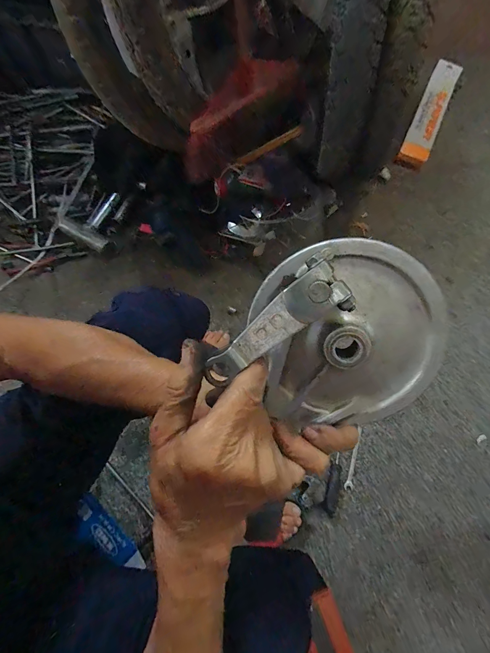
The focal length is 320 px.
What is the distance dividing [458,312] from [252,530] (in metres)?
0.72

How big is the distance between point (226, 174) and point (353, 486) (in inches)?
30.59

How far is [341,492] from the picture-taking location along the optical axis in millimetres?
687

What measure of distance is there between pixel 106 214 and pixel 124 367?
731 millimetres

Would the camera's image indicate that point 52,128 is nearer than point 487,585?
No

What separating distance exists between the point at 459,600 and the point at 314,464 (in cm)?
73.6

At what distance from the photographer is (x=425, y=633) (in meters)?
0.62

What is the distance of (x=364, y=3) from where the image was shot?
490 mm

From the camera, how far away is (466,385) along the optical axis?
0.75 metres

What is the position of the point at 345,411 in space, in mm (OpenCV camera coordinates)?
(73, 62, 230)

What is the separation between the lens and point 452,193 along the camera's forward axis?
927mm

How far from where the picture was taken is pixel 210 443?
16.5cm

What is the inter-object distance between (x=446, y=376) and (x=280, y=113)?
708 mm

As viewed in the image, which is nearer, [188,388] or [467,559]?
[188,388]

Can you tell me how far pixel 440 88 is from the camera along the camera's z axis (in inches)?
40.62

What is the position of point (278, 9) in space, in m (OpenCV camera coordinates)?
(0.052, -0.482, 0.481)

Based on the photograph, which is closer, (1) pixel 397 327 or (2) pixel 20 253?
(1) pixel 397 327

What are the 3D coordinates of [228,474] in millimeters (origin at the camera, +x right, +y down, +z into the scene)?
(-9, 78, 166)

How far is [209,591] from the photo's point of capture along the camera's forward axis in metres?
0.20

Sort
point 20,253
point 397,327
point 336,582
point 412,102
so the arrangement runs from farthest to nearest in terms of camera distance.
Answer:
point 412,102 → point 20,253 → point 336,582 → point 397,327

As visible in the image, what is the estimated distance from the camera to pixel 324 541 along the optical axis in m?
0.66

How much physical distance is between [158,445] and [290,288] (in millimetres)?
124

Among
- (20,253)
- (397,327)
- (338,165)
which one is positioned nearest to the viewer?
(397,327)
